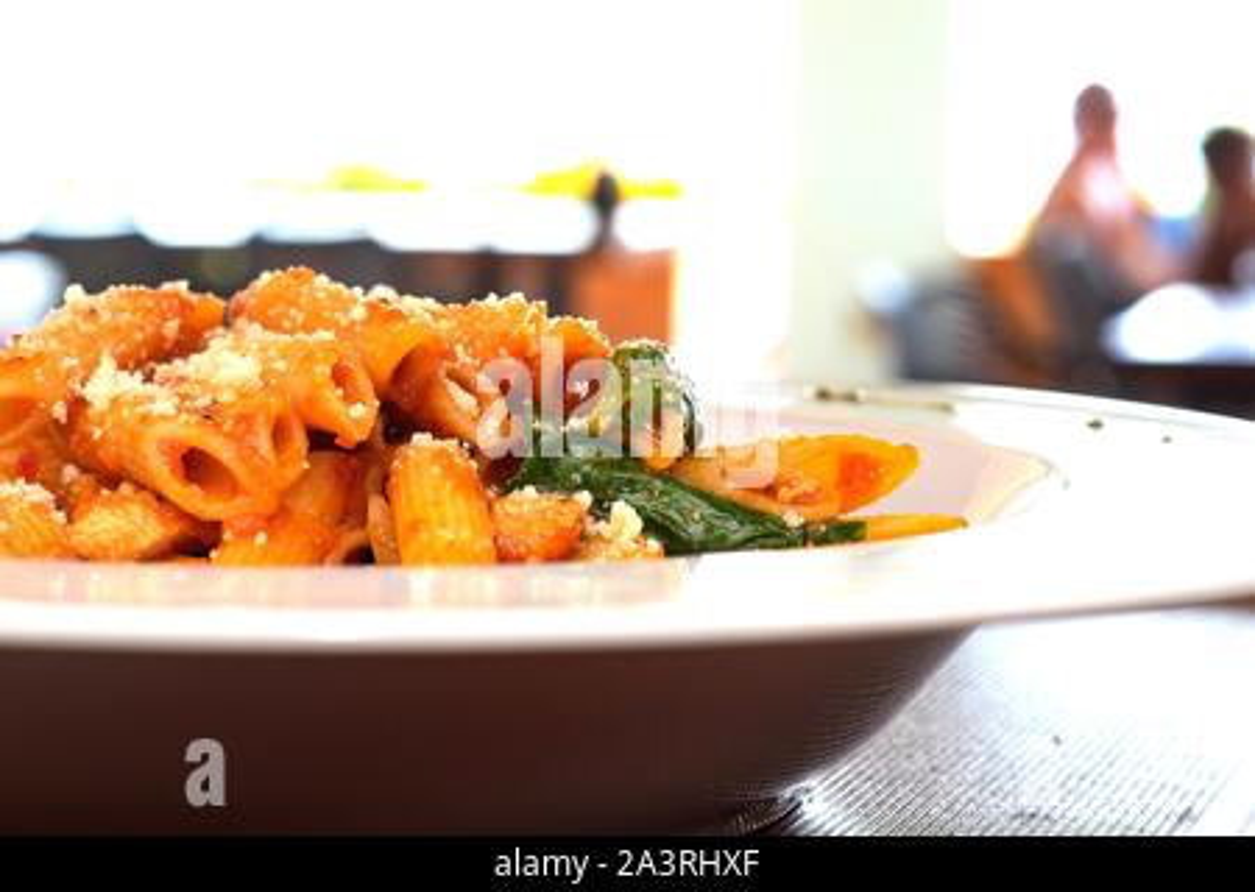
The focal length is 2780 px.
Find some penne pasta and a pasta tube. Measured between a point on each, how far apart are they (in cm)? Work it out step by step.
Penne pasta: pixel (801, 475), depth ≈ 56.7 cm
Pasta tube: pixel (439, 505), depth ≈ 53.0 cm
Gap in the image plane ≈ 7.2 cm
Depth gap = 56.7 - 53.0 = 3.7 cm
Distance = √(gap in the image plane² + depth gap²) = √(7.2² + 3.7²) = 8.1 cm
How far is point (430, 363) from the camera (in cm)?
54.9
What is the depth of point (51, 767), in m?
0.506
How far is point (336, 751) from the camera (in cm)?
50.4
